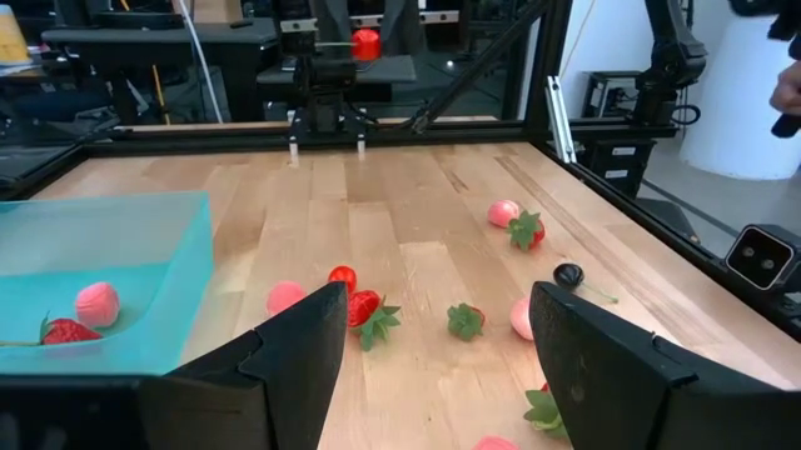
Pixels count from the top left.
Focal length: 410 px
fingertips to the red strawberry @ (65, 330) (cm) = 27.9
required lateral move for the red fruit @ (366, 300) = left
measured depth of the red fruit @ (366, 300) (cm) = 29.3
in-hand camera vertical offset from the gripper axis to the red fruit @ (366, 300) (cm; positive means up) = -9.3
